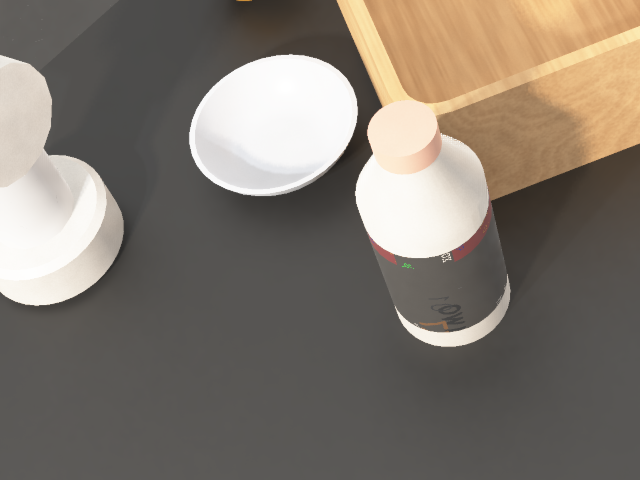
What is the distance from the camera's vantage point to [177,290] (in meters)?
0.72

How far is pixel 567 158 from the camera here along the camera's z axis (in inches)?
27.47

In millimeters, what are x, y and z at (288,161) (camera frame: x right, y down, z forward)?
(-18, -44, 749)

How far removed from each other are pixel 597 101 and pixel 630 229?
0.07m

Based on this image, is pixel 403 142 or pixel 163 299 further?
pixel 163 299

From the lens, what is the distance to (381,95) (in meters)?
0.72

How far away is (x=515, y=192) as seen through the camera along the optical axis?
2.320 ft

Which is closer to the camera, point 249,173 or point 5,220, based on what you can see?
point 5,220

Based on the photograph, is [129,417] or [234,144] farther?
[234,144]

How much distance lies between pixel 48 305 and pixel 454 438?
0.799 ft

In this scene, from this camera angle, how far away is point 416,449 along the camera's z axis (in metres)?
0.64

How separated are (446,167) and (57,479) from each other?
0.26m

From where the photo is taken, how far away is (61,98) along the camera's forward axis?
0.82 metres

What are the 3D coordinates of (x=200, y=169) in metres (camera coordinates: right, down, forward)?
(-0.065, -0.039, 0.732)

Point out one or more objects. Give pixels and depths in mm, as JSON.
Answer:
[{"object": "bottle", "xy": [432, 227], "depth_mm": 583}]

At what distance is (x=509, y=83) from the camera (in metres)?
0.64

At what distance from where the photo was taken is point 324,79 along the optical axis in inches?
29.73

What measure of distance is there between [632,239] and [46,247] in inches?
12.09
